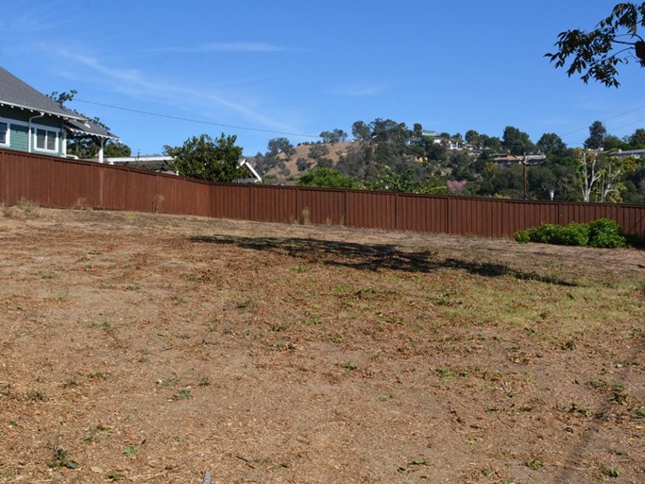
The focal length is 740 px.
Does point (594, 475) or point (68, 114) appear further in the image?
point (68, 114)

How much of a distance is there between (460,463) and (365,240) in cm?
1627

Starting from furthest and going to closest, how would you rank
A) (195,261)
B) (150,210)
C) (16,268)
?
1. (150,210)
2. (195,261)
3. (16,268)

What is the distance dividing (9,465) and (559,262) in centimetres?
1497

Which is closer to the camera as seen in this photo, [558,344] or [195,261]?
[558,344]

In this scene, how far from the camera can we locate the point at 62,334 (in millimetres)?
8038

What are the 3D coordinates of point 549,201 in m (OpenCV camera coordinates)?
(8.99, -1.60, 29.55)

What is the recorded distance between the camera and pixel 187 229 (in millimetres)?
20149

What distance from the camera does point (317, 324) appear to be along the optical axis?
942 cm

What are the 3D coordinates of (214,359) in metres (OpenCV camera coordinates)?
(-1.12, 1.22, 7.71)

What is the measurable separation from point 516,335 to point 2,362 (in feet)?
19.9

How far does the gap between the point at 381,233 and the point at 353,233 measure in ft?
5.85

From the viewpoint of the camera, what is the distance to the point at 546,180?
78.7 meters

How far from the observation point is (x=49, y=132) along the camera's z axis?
109 feet

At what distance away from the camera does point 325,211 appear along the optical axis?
31.9 metres

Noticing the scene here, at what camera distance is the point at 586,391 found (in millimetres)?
7494

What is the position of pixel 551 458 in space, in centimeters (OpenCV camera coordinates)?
(179, 169, 589)

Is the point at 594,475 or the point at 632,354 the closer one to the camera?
the point at 594,475

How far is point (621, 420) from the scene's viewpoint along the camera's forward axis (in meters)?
6.74

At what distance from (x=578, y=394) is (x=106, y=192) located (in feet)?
68.6

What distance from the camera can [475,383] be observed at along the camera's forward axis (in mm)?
7580

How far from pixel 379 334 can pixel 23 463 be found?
495cm

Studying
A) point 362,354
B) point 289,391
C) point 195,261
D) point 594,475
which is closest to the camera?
point 594,475
